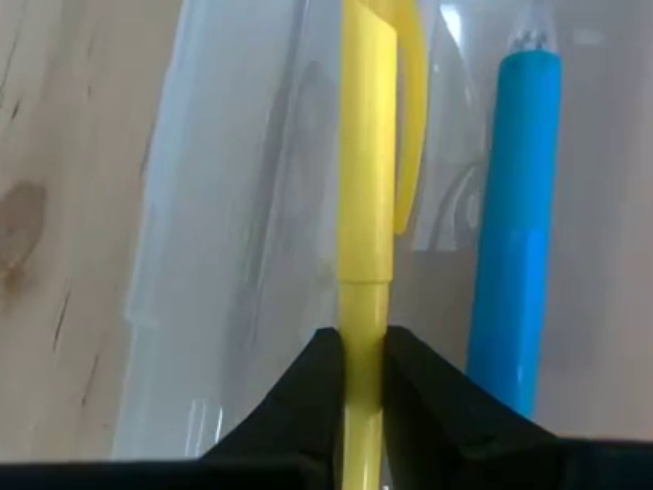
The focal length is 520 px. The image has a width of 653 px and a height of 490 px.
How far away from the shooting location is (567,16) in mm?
125

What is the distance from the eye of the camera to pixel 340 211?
9.5 cm

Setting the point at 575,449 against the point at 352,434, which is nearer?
the point at 575,449

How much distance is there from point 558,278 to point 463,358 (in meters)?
0.028

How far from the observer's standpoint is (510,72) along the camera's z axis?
112mm

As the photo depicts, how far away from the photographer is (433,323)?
0.397 feet

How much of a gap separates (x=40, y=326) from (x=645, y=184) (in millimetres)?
154

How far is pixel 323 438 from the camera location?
0.198ft

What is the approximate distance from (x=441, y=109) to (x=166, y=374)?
0.309ft

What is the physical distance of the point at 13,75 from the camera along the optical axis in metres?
0.144

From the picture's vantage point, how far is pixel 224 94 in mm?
133

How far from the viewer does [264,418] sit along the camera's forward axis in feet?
0.214

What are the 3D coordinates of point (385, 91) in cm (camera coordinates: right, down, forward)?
(1.0, -2.6, 9.0)

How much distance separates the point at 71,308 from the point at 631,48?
0.153 meters

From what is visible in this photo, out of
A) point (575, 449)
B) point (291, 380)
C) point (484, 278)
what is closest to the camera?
point (575, 449)

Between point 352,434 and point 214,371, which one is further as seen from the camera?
point 214,371

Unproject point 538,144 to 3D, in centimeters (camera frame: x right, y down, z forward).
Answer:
(4.4, -2.1, 10.8)

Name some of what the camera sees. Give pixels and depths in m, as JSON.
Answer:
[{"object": "blue pen", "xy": [514, 259], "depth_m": 0.105}]
